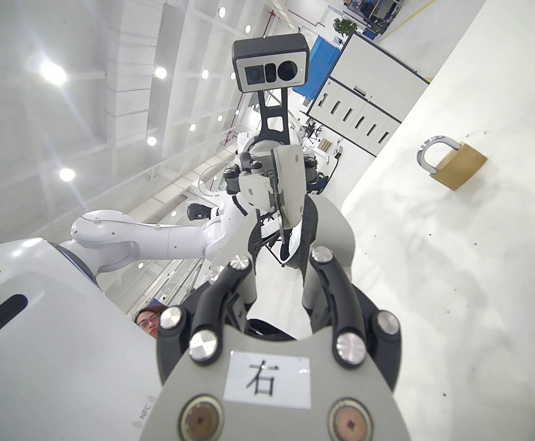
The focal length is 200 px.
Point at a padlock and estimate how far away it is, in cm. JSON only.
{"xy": [463, 161], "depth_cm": 19.8}
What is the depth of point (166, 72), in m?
3.55
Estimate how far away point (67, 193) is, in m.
3.02
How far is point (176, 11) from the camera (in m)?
3.01
